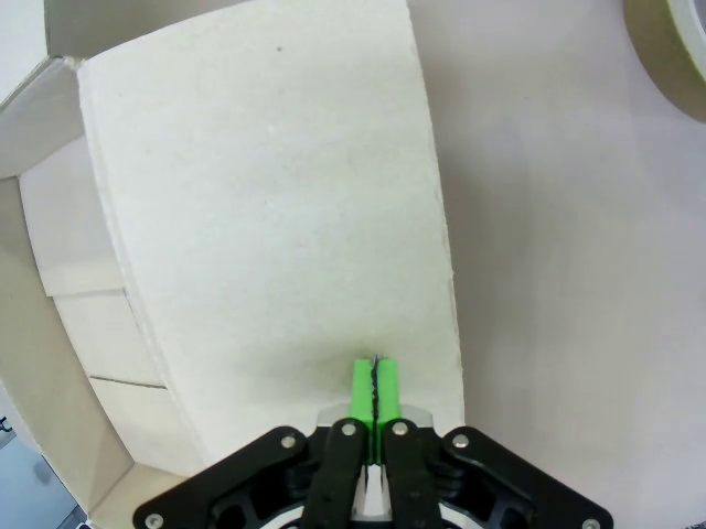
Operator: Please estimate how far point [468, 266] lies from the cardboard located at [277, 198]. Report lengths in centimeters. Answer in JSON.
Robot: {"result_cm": 12.8}
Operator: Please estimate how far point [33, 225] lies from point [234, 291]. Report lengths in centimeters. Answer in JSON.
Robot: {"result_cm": 30.7}
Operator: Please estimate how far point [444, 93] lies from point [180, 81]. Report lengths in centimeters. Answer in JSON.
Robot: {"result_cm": 12.8}
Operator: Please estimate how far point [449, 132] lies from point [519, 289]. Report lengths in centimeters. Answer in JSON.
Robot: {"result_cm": 9.3}
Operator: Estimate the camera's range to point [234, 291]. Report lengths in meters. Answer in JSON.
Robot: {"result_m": 0.128}
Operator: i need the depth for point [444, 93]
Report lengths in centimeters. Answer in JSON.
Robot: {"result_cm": 17.9}
